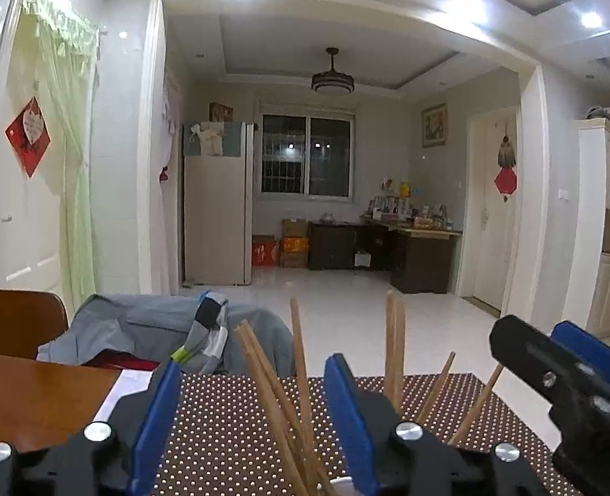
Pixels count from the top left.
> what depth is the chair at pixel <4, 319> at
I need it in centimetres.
Roughly 58 centimetres.
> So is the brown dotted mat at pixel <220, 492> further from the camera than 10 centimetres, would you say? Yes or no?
Yes.
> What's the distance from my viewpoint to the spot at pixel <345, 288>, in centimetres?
Roughly 361 centimetres.
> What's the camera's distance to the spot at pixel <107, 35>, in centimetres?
Roughly 168 centimetres.
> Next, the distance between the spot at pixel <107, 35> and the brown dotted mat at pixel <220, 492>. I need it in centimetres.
Roughly 244 centimetres.
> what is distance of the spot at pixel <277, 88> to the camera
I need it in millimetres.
Roughly 4305 millimetres.
